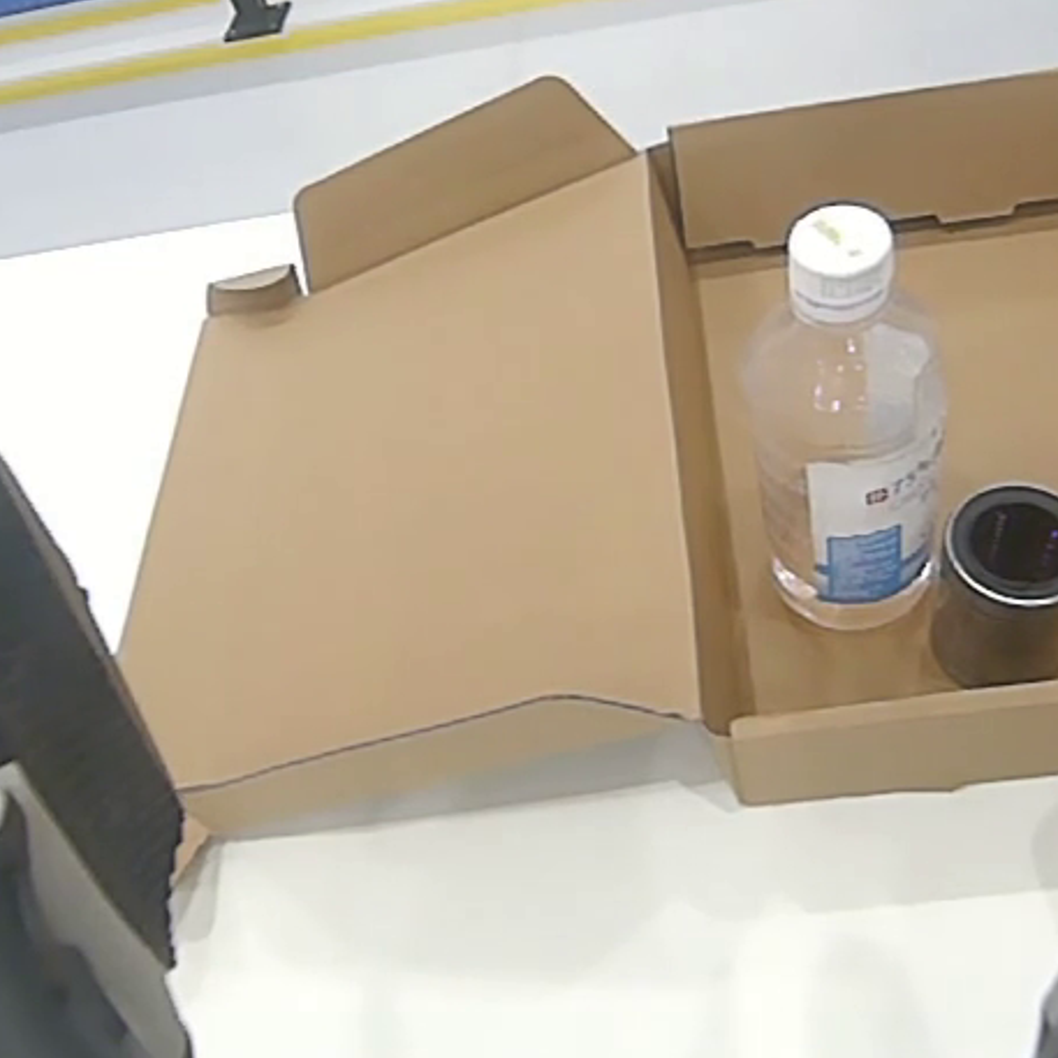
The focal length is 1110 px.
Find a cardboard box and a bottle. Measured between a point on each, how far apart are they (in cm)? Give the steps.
Cardboard box: pixel (454, 524), depth ≈ 46.1 cm
Bottle: pixel (846, 371), depth ≈ 33.9 cm
Offset across the image ≈ 14.4 cm
Depth offset = 46.1 - 33.9 = 12.2 cm
Straight-line distance = √(offset across the image² + depth offset²) = √(14.4² + 12.2²) = 18.9 cm
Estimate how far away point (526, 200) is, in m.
0.571
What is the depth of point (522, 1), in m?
2.374
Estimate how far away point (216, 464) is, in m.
0.552
